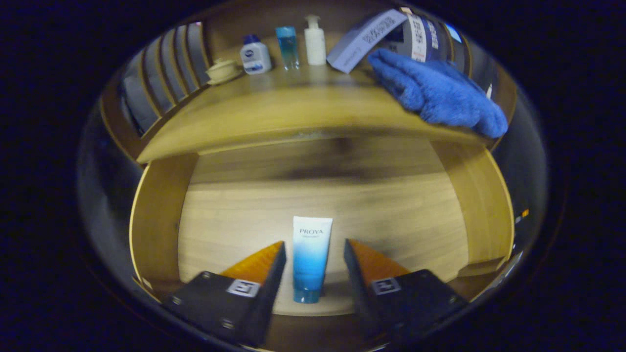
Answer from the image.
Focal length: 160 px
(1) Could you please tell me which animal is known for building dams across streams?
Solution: The beaver
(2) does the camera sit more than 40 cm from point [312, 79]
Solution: No.
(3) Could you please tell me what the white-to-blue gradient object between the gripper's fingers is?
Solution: A PROYA squeeze tube
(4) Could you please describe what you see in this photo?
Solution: A two-fingered gripper with orange tips reaches toward an item lying in an open wooden drawer. Above the drawer, a wooden surface holds several small bottles, a box and a fluffy blue cloth. The view is rounded and dark at the edges, as if through a fisheye lens.
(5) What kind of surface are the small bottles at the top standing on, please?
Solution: They are standing on a light brown wooden surface.
